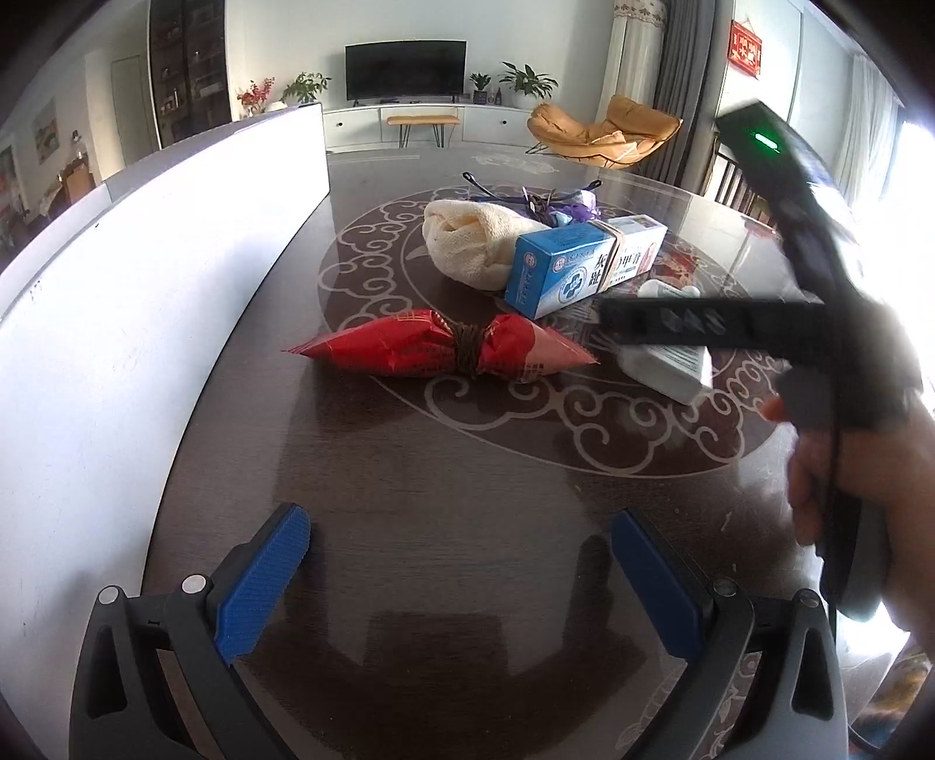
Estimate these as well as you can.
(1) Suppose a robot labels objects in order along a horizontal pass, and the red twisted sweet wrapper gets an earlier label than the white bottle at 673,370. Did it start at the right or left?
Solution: left
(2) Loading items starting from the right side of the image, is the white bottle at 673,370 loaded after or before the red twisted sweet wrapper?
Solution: before
